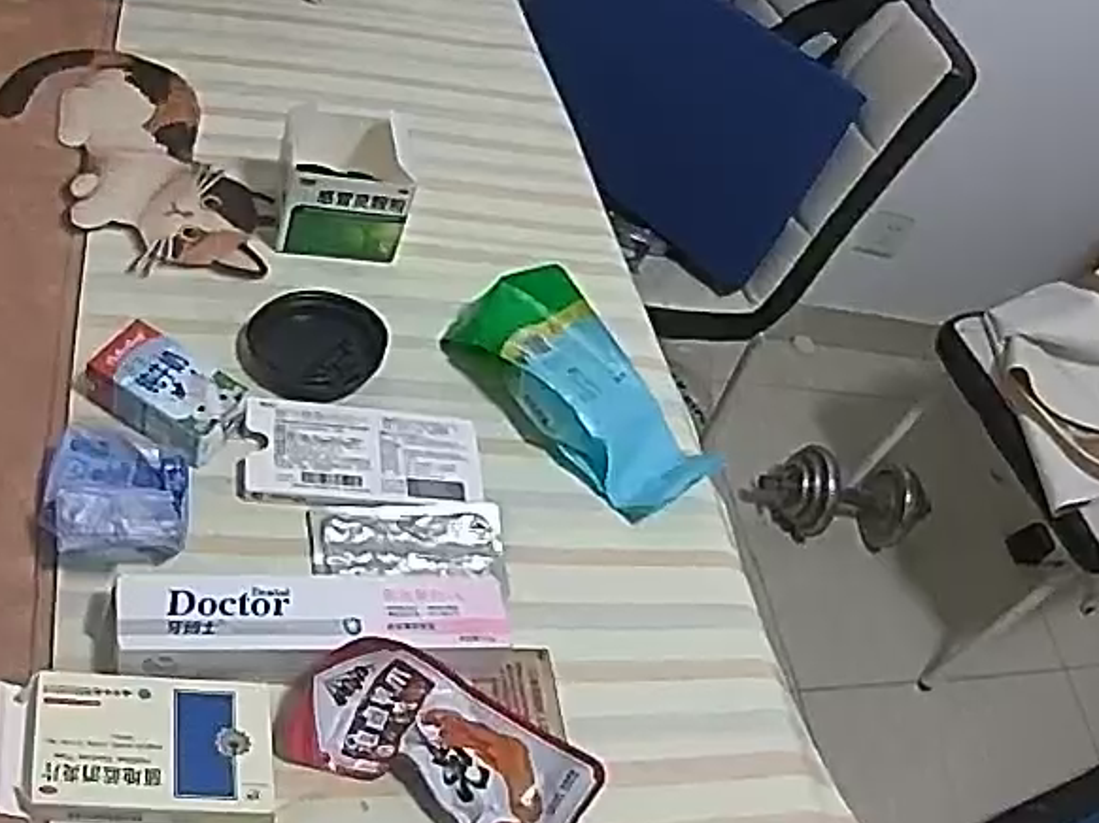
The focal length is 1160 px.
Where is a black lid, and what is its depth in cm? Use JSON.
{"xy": [318, 338], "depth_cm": 75.9}
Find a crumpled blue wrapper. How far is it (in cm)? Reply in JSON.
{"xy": [116, 495], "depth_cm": 61.5}
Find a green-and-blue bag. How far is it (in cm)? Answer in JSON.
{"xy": [578, 391], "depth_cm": 75.0}
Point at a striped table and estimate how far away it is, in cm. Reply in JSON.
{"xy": [644, 740], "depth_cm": 65.2}
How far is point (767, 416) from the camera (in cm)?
197.6
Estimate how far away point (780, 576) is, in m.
1.772
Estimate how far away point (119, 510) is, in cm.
61.2
